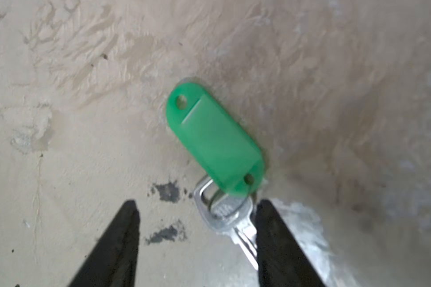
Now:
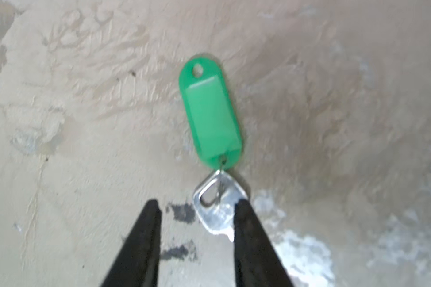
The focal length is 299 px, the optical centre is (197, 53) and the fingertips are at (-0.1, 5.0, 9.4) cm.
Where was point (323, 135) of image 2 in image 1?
[298, 88]
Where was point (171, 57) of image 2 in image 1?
[137, 32]
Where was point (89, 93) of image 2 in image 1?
[69, 84]
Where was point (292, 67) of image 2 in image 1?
[257, 19]
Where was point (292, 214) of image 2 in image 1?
[275, 180]
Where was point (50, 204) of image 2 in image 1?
[50, 199]
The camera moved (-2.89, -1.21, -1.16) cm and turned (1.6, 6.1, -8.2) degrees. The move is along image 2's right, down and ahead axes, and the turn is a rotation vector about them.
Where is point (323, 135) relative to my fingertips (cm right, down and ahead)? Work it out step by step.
Match in image 1: (298, 88)
Lens distortion: small
Without the rotation = (298, 88) rotated by (-1.6, -6.1, 8.2) degrees = (258, 107)
Parallax in x = 258 - 323 = -65 px
Pixels from centre = 258 - 197 = 61 px
Depth = (focal length · move right - pixels from centre · move ahead) / parallax = (299 · (-2.89) - 61 · (-1.16)) / (-65) = (-864.11 - (-70.76)) / (-65) = -793.35 / (-65) = 12.2 cm
Right of the camera ≈ 5.1 cm
Down from the camera ≈ 3.1 cm
From the fingertips = (right, down, depth) - fingertips = (5.1, 3.1, 12.2) - (-0.1, 5.0, 9.4) = (5.2, -1.9, 2.8) cm
Is that point where the fingertips would close? no
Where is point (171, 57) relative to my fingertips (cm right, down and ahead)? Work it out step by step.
Match in image 1: (137, 32)
Lens distortion: small
Without the rotation = (137, 32) rotated by (-1.6, -6.1, 8.2) degrees = (106, 29)
Parallax in x = 106 - 171 = -65 px
Pixels from centre = 106 - 197 = -91 px
Depth = (focal length · move right - pixels from centre · move ahead) / parallax = (299 · (-2.89) - (-91) · (-1.16)) / (-65) = (-864.11 - 105.56) / (-65) = -969.67 / (-65) = 14.9 cm
Right of the camera = (x - centre x) · depth / focal length = (171 - 197) · 14.9 / 299 = -1.3 cm
Down from the camera = (y - centre y) · depth / focal length = (57 - 53) · 14.9 / 299 = 0.2 cm
From the fingertips = (right, down, depth) - fingertips = (-1.3, 0.2, 14.9) - (-0.1, 5.0, 9.4) = (-1.2, -4.8, 5.5) cm
Is that point where the fingertips would close? no
